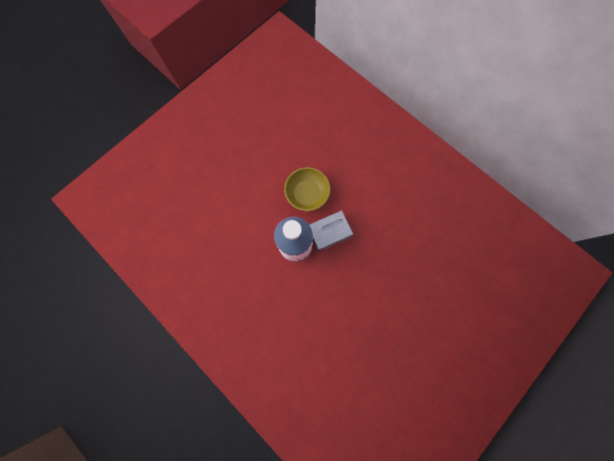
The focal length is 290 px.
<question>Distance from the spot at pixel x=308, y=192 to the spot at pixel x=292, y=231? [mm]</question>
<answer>Approx. 198 mm</answer>
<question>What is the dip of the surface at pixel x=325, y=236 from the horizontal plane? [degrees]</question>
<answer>Approx. 0°</answer>
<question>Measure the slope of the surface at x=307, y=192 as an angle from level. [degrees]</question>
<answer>Approx. 0°</answer>
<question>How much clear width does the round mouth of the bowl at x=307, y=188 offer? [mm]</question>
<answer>Approx. 93 mm</answer>
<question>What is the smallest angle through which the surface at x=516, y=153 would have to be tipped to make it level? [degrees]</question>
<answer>Approx. 90°</answer>
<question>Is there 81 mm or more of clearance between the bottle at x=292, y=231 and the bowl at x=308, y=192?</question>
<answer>No</answer>
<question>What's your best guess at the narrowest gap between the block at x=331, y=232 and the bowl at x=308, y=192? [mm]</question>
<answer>Approx. 26 mm</answer>
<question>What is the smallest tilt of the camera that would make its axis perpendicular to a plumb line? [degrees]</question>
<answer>Approx. 77°</answer>
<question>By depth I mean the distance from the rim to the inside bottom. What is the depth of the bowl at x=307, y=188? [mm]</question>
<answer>Approx. 24 mm</answer>
